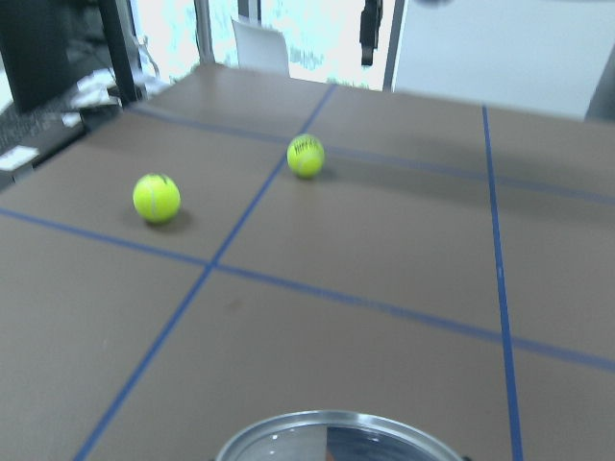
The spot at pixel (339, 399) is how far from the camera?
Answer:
It's roughly 17.5 inches from the lens.
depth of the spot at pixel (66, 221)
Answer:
About 25.3 inches.
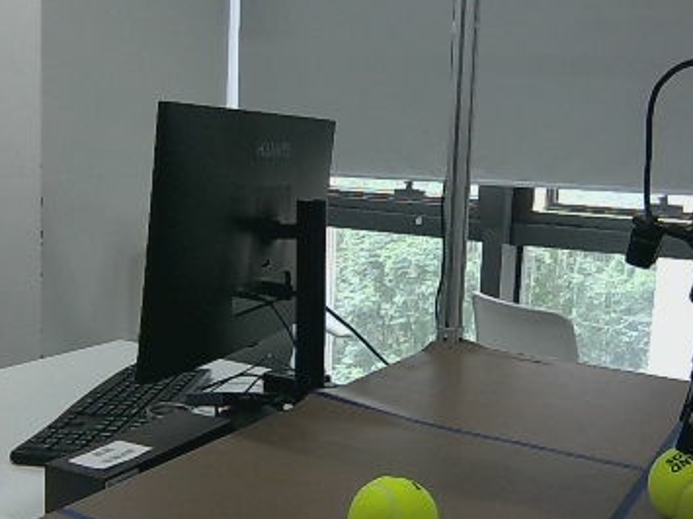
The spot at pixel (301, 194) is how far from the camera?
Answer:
It's roughly 52.4 inches from the lens.
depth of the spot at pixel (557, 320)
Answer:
About 80.7 inches.
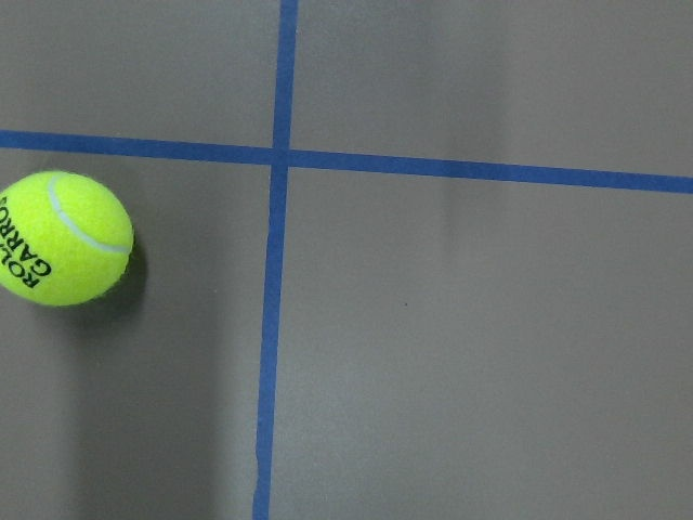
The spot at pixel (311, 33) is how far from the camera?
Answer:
It's roughly 11.5 inches from the lens.
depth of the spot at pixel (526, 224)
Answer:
About 12.2 inches.
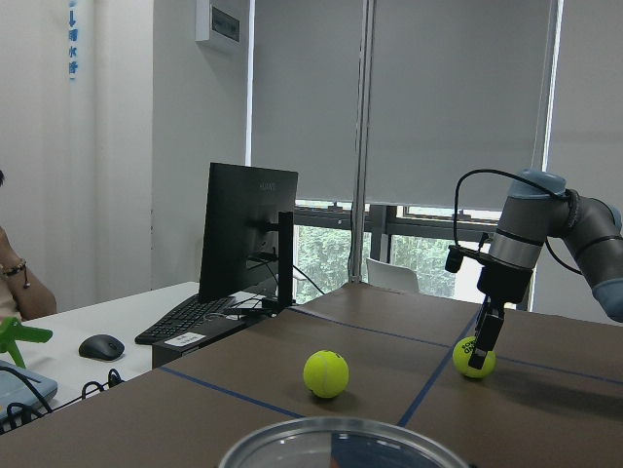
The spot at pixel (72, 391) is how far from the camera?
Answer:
It's roughly 33.7 inches from the lens.
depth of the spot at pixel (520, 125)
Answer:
About 89.2 inches.
